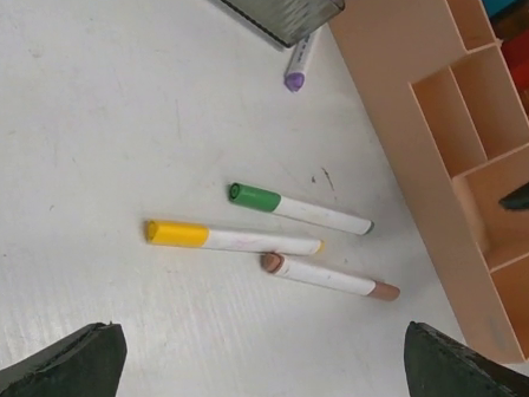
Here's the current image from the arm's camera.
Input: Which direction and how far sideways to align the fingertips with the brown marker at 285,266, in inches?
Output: 0.5 inches right
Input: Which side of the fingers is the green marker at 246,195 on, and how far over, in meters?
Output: 0.011 meters left
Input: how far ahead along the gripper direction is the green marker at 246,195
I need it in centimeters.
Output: approximately 14.6 centimeters
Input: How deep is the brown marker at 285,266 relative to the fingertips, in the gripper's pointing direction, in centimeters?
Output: approximately 11.7 centimeters
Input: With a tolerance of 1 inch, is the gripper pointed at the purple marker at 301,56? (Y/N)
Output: N
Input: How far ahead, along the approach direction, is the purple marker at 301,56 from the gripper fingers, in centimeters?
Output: approximately 26.8 centimeters
